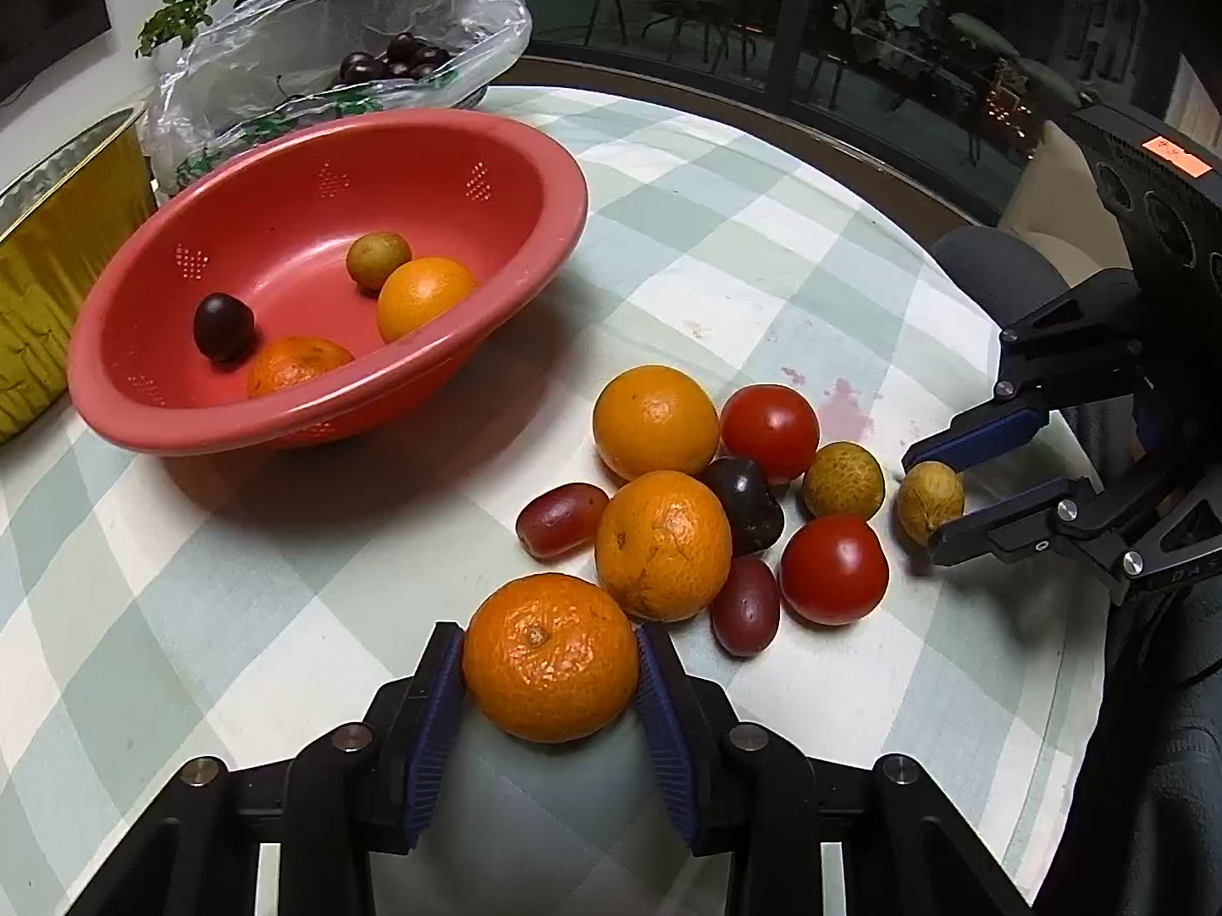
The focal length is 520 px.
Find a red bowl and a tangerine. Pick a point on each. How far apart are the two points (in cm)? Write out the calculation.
Red bowl: pixel (167, 421), depth ≈ 10.5 cm
Tangerine: pixel (552, 666), depth ≈ 10.3 cm
Gap across the image ≈ 11.1 cm
Depth gap = 10.5 - 10.3 = 0.2 cm
Total distance = √(gap across the image² + depth gap²) = √(11.1² + 0.2²) = 11.1 cm
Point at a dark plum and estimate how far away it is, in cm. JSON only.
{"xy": [747, 505], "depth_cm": 13.3}
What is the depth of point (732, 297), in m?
0.207
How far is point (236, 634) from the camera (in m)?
0.135
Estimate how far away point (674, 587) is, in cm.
11.7
